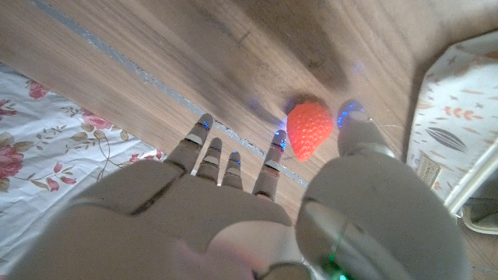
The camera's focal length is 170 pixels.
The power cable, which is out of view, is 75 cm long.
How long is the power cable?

The power cable is 75 cm long.

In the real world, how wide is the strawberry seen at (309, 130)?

3.6 cm

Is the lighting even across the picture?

No, there are brighter patches and soft shadows across the surface.

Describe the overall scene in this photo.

A grey robotic hand reaches over a wooden surface, with a red strawberry between its thumb and a fingertip. White fabric with a floral print lies on the left, and a pale item with a leafy pattern is on the right.

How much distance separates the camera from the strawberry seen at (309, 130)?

14.1 cm

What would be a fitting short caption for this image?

Robot hand reaching for a strawberry

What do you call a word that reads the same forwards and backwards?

A palindrome

